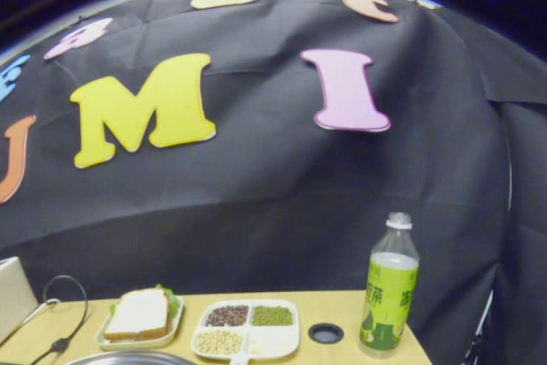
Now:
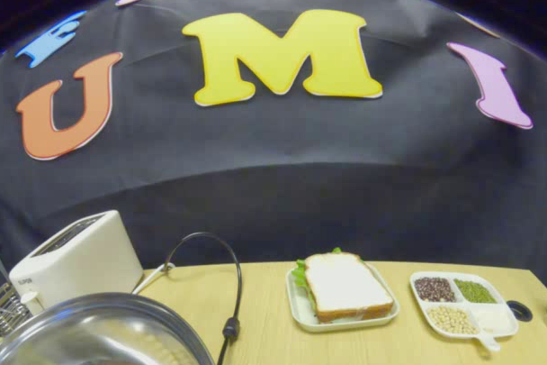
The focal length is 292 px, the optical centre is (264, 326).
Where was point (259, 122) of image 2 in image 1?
[117, 179]
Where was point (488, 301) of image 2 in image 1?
[282, 324]
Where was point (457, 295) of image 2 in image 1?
[247, 320]
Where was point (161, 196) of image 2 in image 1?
[53, 244]
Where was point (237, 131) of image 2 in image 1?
[101, 189]
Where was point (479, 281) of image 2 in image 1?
[288, 306]
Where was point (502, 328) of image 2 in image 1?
[276, 349]
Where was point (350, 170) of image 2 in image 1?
[187, 213]
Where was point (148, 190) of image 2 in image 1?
[45, 240]
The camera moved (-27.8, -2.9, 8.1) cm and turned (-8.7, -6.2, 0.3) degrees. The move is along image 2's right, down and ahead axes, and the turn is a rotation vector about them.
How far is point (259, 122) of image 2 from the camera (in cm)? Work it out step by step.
Match in image 1: (117, 179)
Lens distortion: too large to triangulate
Depth by eye ≈ 41.3 cm
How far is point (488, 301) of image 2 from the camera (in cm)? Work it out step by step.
Match in image 1: (282, 324)
Lens distortion: too large to triangulate
Depth by eye ≈ 35.5 cm
